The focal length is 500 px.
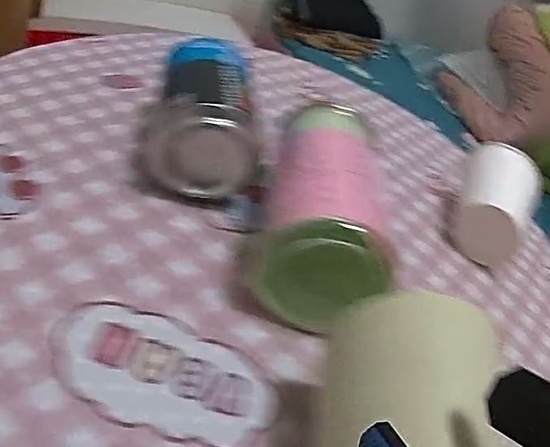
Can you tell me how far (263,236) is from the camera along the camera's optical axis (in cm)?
22.9

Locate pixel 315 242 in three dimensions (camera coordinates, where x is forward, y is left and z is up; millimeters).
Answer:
(216, -17, -8)

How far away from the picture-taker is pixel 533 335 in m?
0.332

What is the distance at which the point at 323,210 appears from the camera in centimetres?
21.9

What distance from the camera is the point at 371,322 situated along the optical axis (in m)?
0.178

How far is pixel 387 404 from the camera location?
153 mm

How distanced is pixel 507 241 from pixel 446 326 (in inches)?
8.24

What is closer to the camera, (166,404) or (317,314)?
(166,404)

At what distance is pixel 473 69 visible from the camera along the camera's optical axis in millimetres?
1622

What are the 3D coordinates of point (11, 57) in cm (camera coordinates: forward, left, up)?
(36.5, 21.2, 14.7)

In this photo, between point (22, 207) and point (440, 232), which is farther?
point (440, 232)

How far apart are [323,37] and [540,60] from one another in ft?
2.361

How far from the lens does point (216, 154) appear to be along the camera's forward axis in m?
0.269

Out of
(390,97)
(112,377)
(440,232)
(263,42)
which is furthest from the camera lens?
(263,42)

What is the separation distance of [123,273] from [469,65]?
1.702 meters

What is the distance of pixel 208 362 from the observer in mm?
214

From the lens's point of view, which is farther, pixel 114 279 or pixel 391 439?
pixel 114 279

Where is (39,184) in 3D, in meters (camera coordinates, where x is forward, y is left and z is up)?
(0.260, 0.130, 0.024)

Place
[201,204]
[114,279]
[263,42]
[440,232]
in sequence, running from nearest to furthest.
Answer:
[114,279]
[201,204]
[440,232]
[263,42]

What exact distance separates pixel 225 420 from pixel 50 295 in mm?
96

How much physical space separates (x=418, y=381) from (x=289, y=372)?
8.3 centimetres

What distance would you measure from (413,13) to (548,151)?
0.817 metres

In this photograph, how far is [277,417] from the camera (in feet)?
0.673
